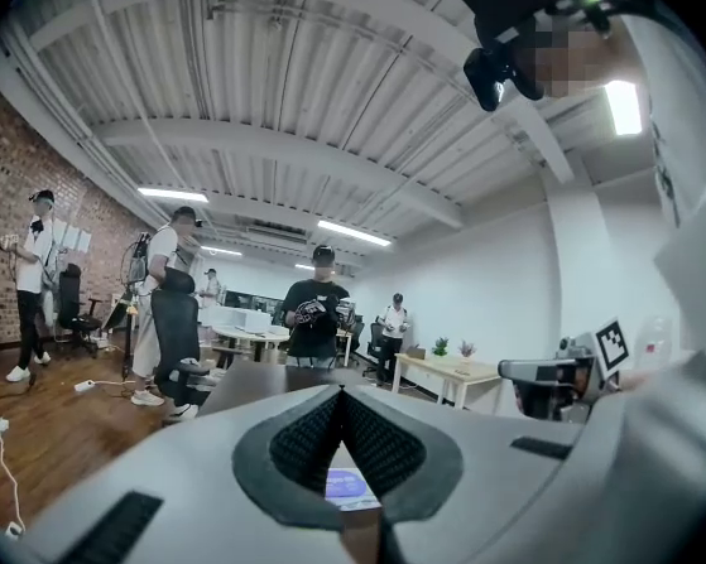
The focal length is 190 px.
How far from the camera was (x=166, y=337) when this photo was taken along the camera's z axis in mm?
836

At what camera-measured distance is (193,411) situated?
2.561ft

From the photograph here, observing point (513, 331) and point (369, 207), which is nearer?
point (513, 331)

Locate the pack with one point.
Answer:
(346,482)

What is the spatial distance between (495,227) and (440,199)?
2.823 ft

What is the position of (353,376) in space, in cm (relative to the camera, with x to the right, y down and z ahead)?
(0.6, 61.7, 115.5)

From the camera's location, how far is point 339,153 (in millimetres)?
1979

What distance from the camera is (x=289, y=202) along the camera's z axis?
326.6 cm

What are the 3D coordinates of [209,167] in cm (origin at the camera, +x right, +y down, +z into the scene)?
(-217.4, -181.2, 221.9)

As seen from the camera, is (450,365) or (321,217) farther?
(321,217)

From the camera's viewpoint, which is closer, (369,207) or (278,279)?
(369,207)

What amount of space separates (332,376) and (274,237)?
3.789 meters

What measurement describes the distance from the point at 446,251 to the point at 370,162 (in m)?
1.876

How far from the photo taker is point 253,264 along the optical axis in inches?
201.20

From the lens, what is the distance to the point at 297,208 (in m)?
3.460

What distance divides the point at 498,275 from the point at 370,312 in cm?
330.4

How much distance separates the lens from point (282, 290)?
17.825 feet

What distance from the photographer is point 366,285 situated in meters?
5.459
